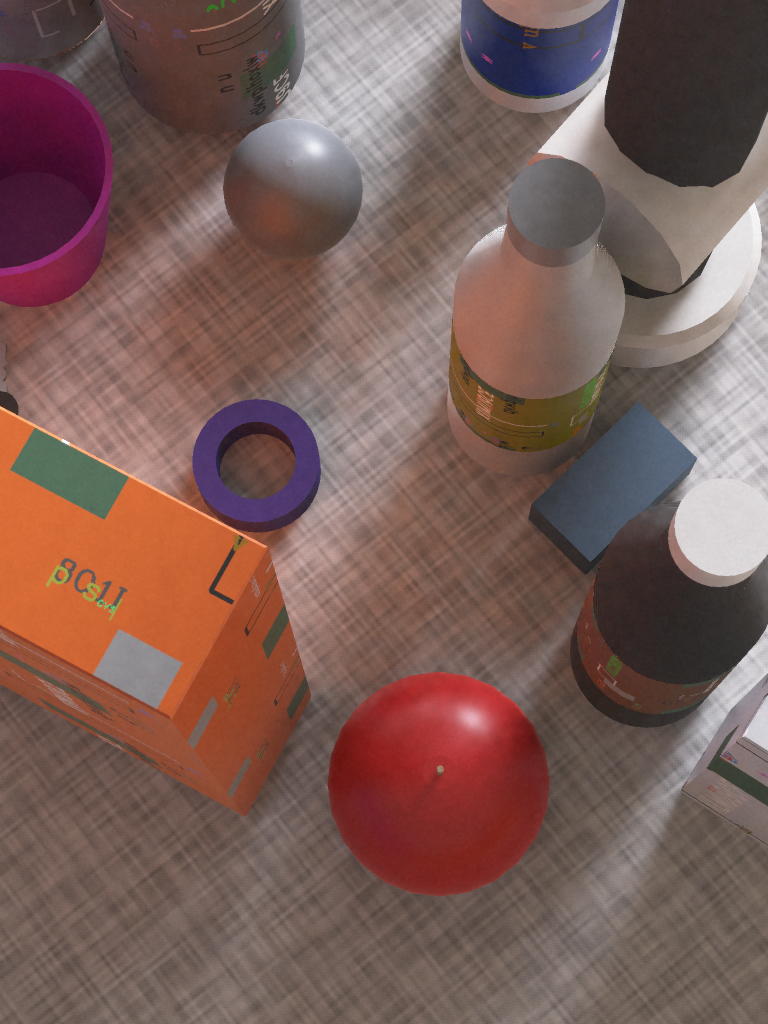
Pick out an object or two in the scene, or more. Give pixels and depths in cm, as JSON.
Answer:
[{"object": "ball", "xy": [293, 189], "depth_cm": 88.1}]

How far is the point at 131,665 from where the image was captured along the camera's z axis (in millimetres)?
606

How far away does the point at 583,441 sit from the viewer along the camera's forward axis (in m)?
0.910

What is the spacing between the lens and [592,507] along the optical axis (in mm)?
880

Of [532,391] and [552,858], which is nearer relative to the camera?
[532,391]

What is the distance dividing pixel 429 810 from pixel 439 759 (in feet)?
0.061

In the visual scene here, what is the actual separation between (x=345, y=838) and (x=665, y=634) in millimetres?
165

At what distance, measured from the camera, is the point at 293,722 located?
87.6cm

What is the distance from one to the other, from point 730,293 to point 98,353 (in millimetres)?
259

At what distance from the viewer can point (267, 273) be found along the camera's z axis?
0.931m

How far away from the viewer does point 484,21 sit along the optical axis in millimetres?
883

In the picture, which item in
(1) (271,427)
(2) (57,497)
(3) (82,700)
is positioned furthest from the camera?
(1) (271,427)

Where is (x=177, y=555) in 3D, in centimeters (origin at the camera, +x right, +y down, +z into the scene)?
(-5.7, 1.2, 61.2)

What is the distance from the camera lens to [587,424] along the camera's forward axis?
88.1cm

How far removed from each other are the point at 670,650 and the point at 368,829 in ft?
0.470

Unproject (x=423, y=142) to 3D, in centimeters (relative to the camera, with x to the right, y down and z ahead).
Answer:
(1.7, -15.6, 94.3)

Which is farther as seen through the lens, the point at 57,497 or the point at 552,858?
the point at 552,858

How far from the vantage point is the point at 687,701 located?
823 millimetres
